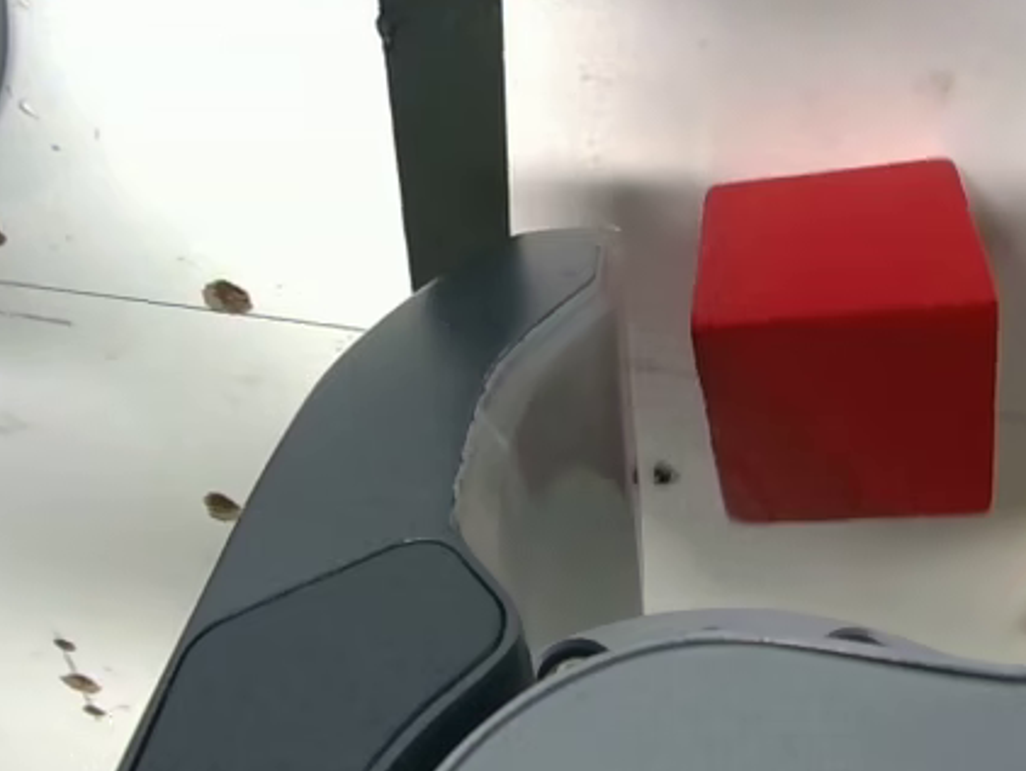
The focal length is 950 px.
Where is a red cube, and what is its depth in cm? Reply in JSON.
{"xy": [844, 305], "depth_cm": 12.5}
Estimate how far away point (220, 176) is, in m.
0.173
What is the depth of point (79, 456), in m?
0.228
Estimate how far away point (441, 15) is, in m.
0.149
